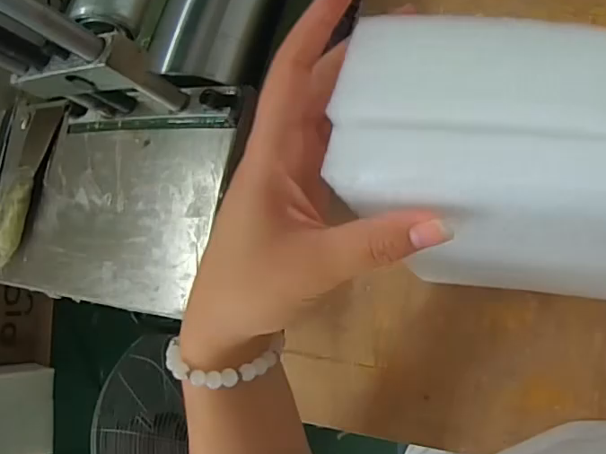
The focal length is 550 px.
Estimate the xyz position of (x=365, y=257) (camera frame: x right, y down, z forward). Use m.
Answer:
(0.025, 0.012, 0.216)

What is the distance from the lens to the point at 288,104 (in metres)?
0.225

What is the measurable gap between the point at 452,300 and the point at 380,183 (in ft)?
0.629

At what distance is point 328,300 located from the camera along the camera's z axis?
407 mm

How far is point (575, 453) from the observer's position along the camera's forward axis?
27.5 cm

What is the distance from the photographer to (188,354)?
25.3cm

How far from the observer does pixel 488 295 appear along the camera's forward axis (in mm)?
361

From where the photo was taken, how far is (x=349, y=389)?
0.385 m

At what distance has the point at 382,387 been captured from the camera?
14.75 inches

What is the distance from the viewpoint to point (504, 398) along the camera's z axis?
342 millimetres

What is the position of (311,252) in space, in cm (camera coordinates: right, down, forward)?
(0.4, 1.0, 22.1)

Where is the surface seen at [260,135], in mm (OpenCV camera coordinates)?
(-19, -38, 229)

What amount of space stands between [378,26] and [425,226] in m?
0.084

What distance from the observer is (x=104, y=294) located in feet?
1.205
